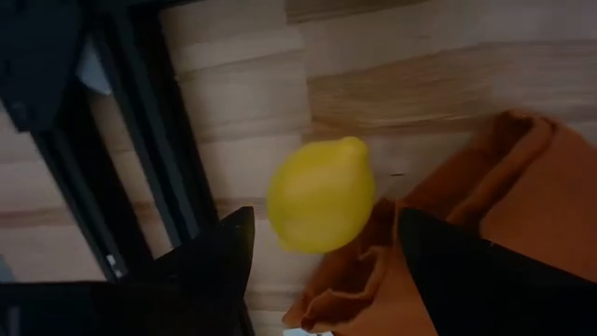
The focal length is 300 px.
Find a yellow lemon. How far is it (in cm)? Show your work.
Location: (320, 194)
Endpoints: (312, 142), (330, 251)
Apparent size = √((330 − 312)² + (251 − 142)²) = 110 px
Actual size ≈ 4.6 cm
Distance = focal length × actual size ÷ apparent size = 300 × 4.6 ÷ 110 = 12.5 cm
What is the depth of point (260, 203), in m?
0.157
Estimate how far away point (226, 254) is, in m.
0.077
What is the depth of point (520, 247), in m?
0.119
